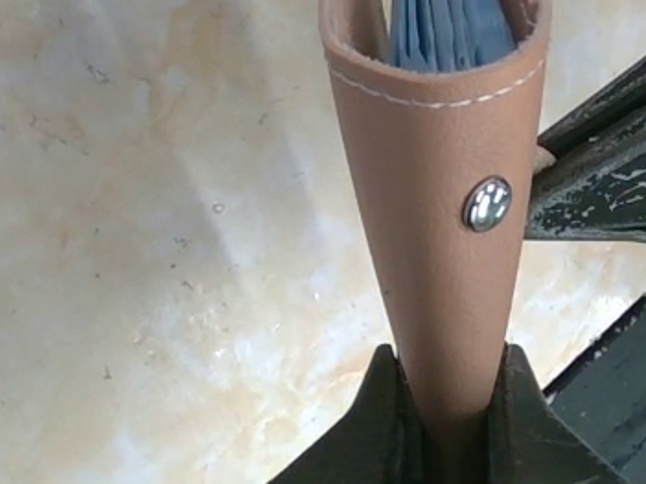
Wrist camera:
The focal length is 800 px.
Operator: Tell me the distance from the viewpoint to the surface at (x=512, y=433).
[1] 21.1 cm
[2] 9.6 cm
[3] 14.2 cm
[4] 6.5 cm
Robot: 2
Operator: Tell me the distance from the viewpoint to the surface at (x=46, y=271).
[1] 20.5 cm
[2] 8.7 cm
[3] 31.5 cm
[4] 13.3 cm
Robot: 1
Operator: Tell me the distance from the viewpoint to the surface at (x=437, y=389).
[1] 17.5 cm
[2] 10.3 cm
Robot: 2
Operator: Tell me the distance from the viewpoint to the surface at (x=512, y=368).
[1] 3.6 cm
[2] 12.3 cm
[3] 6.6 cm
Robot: 2
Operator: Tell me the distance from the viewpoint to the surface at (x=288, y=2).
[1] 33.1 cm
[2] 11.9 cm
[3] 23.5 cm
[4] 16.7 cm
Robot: 3
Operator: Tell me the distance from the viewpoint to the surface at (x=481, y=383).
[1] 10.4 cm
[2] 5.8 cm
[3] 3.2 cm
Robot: 1
